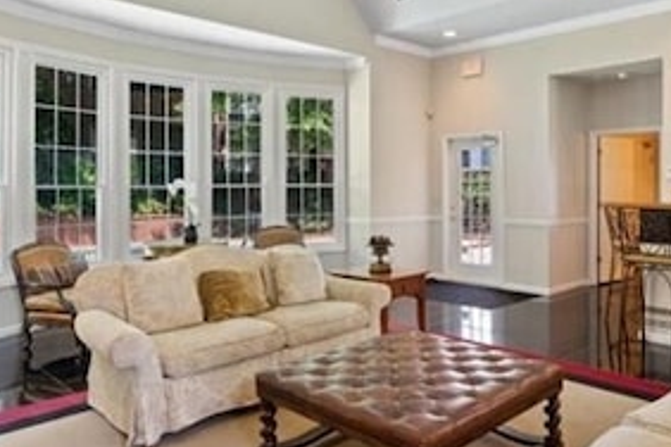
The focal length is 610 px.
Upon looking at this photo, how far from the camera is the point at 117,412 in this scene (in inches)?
139

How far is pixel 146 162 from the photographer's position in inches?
259

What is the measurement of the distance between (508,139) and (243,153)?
3239 mm

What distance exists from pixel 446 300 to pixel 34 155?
14.1 feet

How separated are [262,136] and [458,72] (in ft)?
9.03

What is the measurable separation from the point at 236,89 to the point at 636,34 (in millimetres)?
4505

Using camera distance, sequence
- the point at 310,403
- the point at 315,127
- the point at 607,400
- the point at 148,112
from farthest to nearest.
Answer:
the point at 315,127 > the point at 148,112 > the point at 607,400 > the point at 310,403

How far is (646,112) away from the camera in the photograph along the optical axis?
6.98 m

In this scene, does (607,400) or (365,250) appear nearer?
(607,400)

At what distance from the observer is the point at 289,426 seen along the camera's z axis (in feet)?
11.6

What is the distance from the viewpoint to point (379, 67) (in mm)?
7702

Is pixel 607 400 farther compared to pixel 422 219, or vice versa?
pixel 422 219

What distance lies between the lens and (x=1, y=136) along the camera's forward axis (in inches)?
219

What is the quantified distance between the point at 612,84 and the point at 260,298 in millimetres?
5568

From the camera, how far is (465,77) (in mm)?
7905

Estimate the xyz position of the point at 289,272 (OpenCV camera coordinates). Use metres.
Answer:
(-0.29, 0.32, 4.42)

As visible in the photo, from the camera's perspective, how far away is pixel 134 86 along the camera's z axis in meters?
6.43

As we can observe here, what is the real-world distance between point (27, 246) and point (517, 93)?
5401 millimetres

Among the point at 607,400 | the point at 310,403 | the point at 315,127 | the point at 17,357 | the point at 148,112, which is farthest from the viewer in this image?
the point at 315,127

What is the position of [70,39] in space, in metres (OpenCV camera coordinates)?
(-2.38, -1.72, 5.88)

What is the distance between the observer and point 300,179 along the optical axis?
776 cm

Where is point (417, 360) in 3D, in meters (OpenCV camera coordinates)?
(0.43, 0.66, 3.09)
